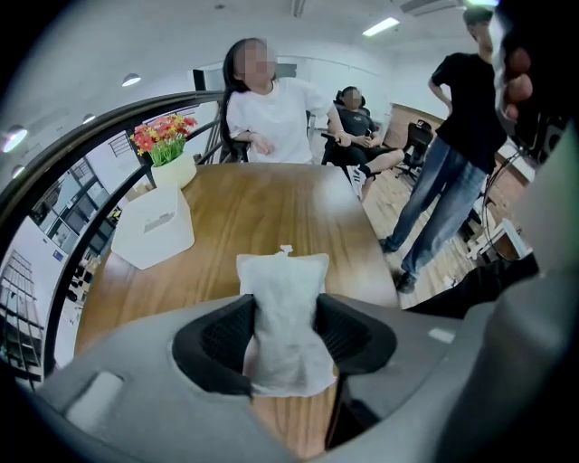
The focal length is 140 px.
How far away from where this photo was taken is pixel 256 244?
0.725 ft

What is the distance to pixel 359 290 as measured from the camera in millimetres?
177

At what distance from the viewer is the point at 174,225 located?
164 mm

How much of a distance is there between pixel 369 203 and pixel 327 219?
1.586 meters

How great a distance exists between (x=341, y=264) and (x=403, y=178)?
2.903 meters

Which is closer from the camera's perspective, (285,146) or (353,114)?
(285,146)

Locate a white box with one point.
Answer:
[153,227]

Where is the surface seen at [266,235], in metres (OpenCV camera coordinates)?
(-0.036, 0.010, 0.233)

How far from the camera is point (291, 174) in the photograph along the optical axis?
359 millimetres

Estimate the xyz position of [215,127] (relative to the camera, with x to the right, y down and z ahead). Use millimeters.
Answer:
(-2070, -2961, 3148)

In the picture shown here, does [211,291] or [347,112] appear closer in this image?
[211,291]

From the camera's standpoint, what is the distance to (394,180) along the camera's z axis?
1923mm

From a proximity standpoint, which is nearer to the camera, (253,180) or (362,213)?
(362,213)

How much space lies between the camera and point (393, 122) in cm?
261.8

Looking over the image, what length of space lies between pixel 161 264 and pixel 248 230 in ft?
0.552

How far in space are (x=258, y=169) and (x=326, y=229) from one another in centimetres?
26.3

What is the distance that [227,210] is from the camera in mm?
266

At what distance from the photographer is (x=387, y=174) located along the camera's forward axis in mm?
2054
